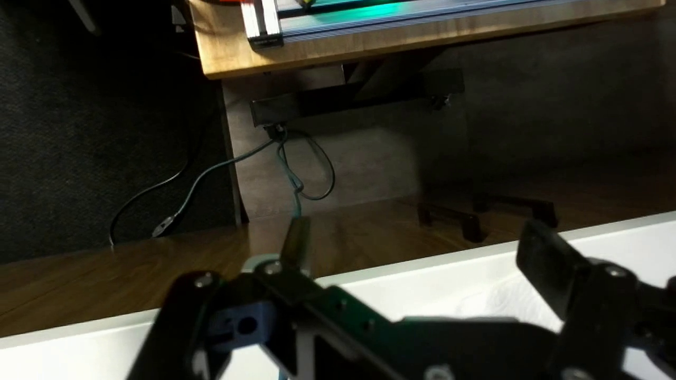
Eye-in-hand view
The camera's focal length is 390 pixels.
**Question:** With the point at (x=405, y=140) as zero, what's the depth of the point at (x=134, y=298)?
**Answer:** roughly -2.5 ft

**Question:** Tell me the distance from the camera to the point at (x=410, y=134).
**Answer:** roughly 4.0 ft

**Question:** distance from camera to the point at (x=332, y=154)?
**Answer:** roughly 3.9 ft

